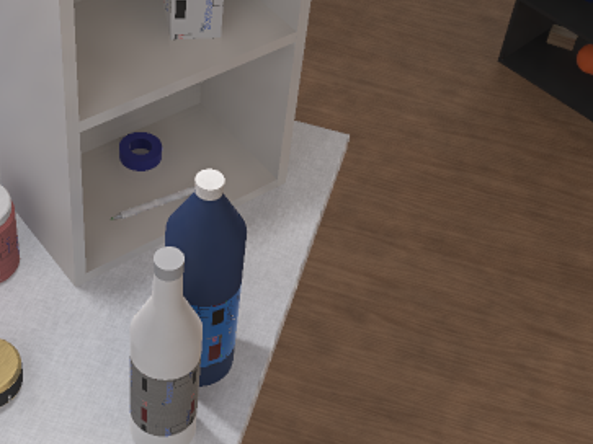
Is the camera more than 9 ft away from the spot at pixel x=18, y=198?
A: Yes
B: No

B

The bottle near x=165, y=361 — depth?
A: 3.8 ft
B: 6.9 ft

A

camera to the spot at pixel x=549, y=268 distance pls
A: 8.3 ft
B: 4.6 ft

A

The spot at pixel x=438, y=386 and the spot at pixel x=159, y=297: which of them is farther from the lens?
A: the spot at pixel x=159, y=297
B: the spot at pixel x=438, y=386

B

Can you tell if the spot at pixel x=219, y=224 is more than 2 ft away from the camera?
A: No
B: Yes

B

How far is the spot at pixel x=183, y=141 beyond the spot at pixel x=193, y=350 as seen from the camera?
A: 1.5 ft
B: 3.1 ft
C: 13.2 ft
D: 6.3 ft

A

